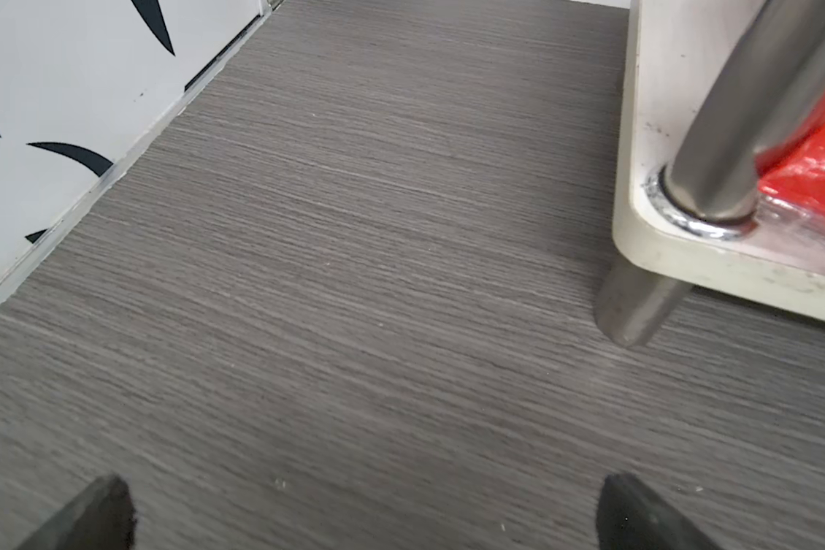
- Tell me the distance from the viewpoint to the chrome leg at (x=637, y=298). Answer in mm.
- about 170 mm
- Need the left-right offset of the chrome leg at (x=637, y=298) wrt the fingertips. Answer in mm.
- right by 97 mm
